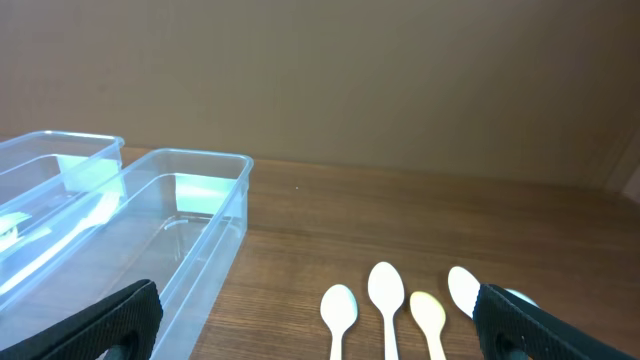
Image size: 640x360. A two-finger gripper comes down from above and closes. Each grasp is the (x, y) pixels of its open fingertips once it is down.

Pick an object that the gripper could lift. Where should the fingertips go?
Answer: [[434, 283], [482, 303]]

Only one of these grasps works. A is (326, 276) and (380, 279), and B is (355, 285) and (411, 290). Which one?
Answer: B

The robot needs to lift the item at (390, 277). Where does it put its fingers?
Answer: [[358, 300], [413, 303]]

